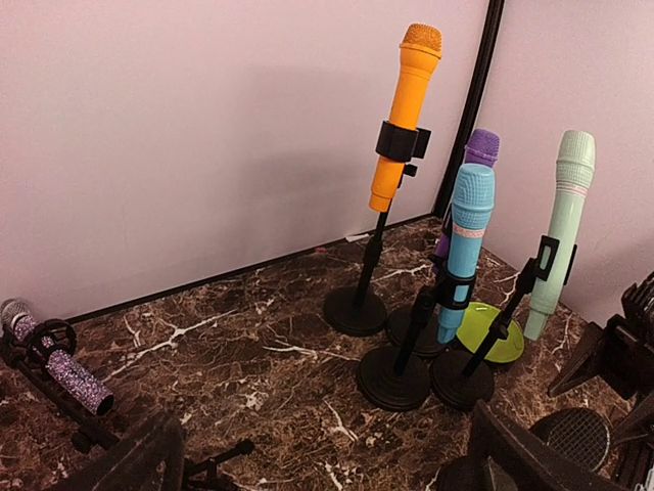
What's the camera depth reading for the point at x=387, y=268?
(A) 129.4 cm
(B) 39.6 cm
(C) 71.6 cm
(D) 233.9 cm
C

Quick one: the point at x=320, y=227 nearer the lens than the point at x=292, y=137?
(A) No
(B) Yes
A

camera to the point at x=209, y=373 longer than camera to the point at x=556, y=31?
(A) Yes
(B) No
B

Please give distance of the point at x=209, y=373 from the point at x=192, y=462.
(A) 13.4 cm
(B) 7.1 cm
A

